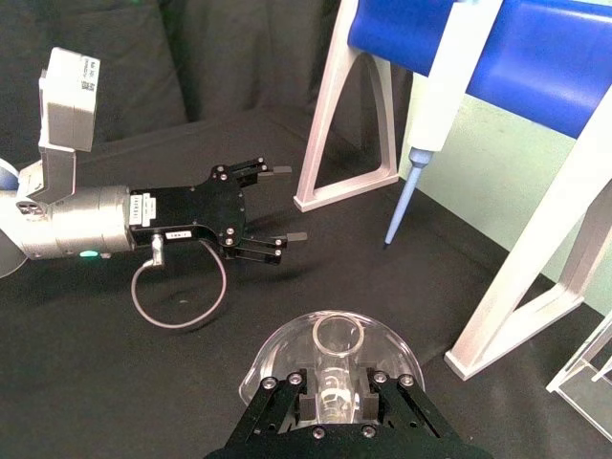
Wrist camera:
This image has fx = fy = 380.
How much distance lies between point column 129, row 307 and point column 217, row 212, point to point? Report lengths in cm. approximately 15.2 centimeters
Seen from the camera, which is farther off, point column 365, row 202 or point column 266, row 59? point column 266, row 59
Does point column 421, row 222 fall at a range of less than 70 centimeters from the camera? yes
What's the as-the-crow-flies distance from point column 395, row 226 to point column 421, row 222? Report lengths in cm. approximately 15.0 centimeters
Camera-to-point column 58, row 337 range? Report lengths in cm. approximately 36.0 centimeters
